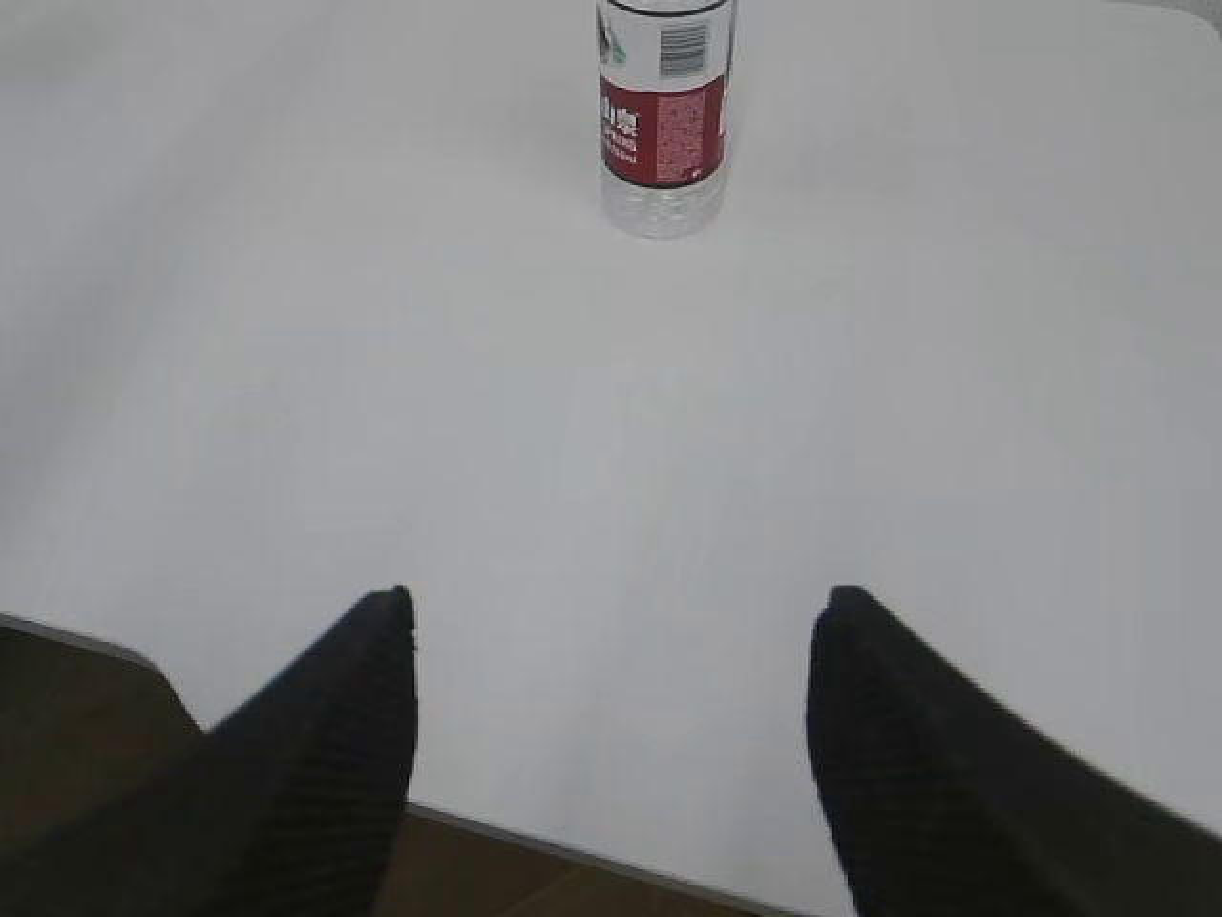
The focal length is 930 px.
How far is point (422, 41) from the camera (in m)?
0.600
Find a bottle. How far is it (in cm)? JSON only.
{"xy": [663, 48], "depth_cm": 40.1}
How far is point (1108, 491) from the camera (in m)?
0.392
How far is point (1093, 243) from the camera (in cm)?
48.2
